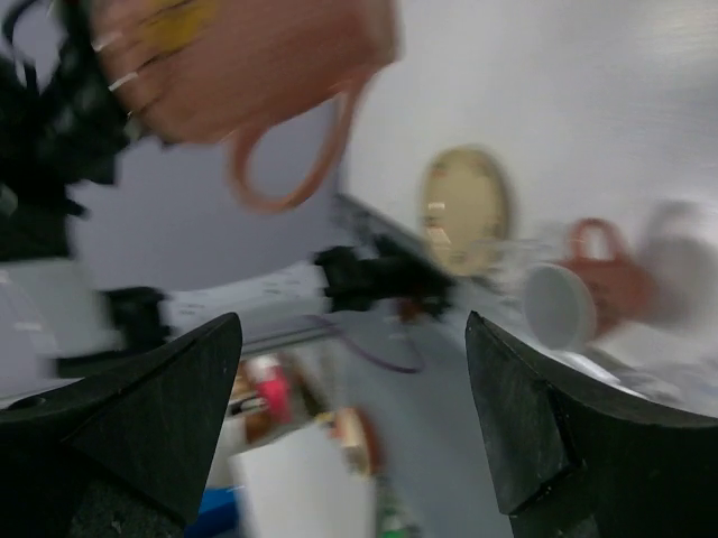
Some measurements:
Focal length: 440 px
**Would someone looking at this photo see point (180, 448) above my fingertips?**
no

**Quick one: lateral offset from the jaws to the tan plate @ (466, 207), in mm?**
120 mm right

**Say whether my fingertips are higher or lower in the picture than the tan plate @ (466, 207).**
lower

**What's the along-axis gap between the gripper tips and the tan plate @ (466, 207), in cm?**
approx. 31.1 cm

